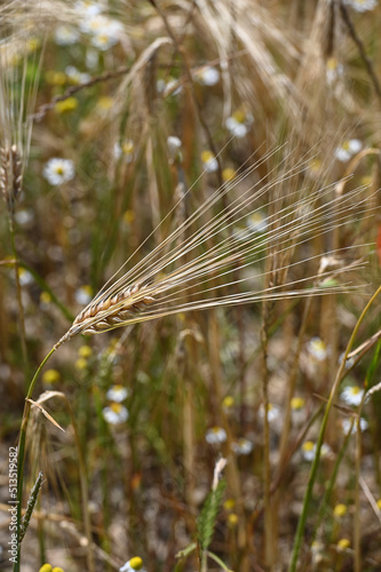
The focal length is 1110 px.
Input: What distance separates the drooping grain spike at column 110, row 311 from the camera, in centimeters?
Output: 63.8 centimeters.
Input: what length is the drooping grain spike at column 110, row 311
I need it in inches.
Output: 2.4 inches.
